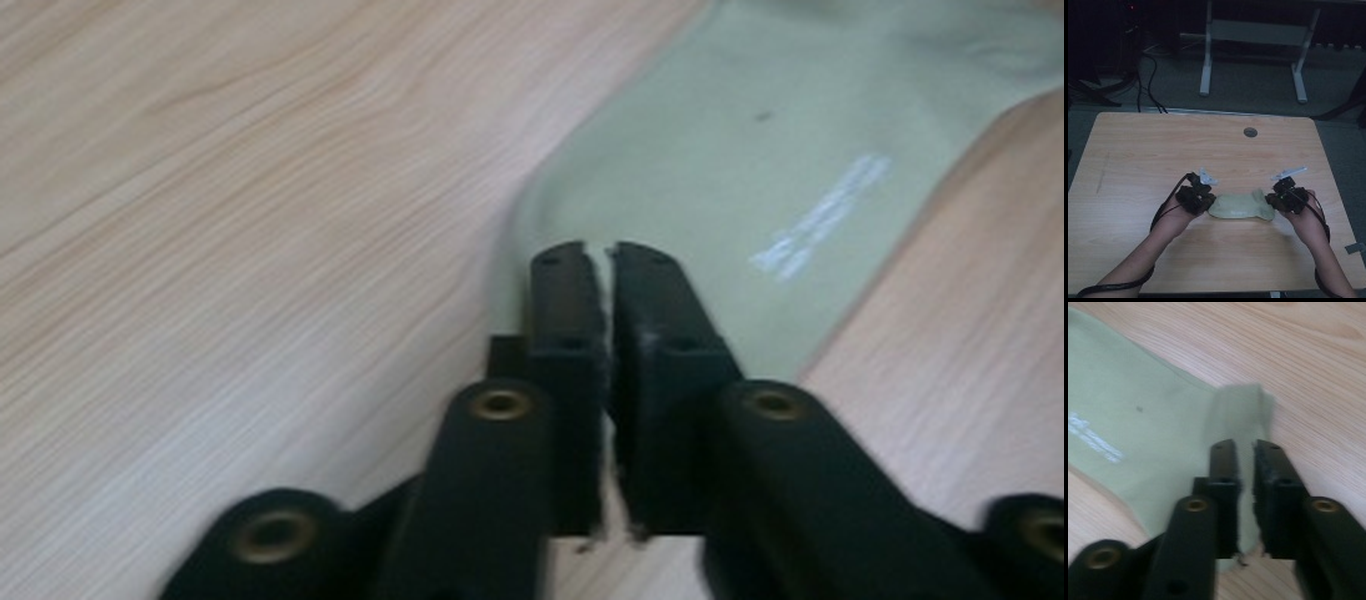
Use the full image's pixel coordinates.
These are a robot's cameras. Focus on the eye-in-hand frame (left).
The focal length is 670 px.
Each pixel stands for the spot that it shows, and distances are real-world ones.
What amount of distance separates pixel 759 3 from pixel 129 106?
0.183 m

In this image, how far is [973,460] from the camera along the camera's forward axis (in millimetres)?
153

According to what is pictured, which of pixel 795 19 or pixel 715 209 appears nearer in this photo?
pixel 715 209

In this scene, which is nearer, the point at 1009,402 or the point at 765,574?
the point at 765,574

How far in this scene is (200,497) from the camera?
149 mm

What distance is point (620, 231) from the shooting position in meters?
0.167

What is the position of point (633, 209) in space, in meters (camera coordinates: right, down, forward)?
(0.026, -0.023, 0.169)

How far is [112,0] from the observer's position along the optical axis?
0.198 m

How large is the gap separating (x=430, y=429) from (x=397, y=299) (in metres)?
0.034

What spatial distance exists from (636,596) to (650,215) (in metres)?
0.089

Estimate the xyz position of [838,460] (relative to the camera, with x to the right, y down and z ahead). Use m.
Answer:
(0.030, 0.016, 0.065)

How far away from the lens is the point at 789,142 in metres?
0.175

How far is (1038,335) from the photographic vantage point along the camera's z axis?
0.535 feet

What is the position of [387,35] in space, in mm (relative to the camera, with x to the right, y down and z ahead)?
(-43, -78, 194)

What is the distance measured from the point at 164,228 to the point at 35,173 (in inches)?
1.65

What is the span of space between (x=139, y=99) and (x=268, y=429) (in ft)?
0.344

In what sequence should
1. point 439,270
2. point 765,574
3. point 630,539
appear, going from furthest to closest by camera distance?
point 439,270 > point 630,539 > point 765,574

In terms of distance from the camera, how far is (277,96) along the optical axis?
18.6 cm

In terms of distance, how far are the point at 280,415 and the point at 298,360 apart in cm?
1.3

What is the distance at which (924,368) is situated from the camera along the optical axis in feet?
0.525

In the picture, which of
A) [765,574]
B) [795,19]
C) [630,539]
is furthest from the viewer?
[795,19]

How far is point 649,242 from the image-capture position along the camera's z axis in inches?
6.55
